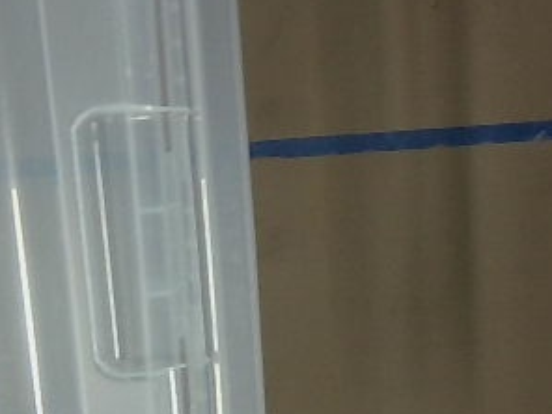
Pick the nearer of the surface at (317, 124) and the surface at (235, 286). Answer in a sentence.
That's the surface at (235, 286).
What's the distance from my viewpoint to the surface at (483, 336)? No need to be exact. Tell me briefly.
Approximately 19 inches.
Tell me the distance between the camera and the surface at (454, 239). No need to be exact. Tell me briefly.
Looks like 18 inches.
How far is the surface at (454, 286) from where the picture was taken? No need to be exact. Tell me briefly.
About 19 inches.
What's the 3D distance the surface at (235, 286) to the surface at (454, 286)? No need to be exact. Tell me briefly.
Roughly 9 inches in a straight line.
how far away is the surface at (549, 138) from the camera in this shot
No need to be exact. Answer in a sentence.
The camera is 18 inches from the surface at (549, 138).
How far does the surface at (331, 355) lie from the point of view of this shot? No need to be exact. Answer in a sentence.
The depth is 19 inches.
